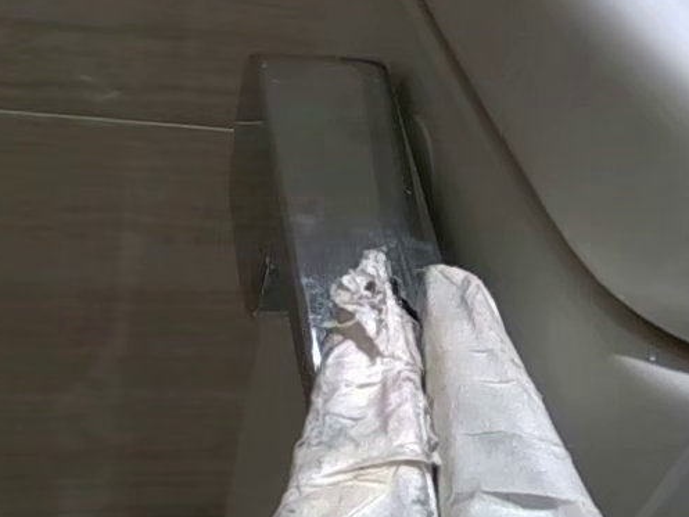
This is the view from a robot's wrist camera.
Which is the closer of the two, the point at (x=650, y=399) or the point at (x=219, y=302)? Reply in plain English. The point at (x=650, y=399) is nearer.
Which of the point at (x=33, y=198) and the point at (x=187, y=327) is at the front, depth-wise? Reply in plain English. The point at (x=33, y=198), by the look of it.
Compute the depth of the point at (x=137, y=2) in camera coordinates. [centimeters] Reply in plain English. Somewhere near 34.4 centimetres.
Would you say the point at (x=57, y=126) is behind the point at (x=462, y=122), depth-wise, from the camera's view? yep
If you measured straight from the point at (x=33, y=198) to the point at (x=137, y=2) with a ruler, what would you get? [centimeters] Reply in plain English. About 10.0 centimetres apart.
